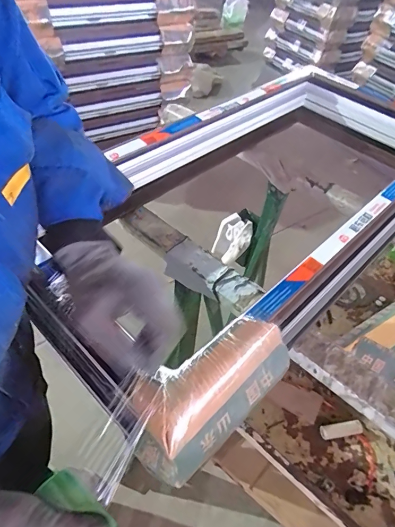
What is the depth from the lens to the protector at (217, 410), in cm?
44.6
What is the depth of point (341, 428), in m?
0.736
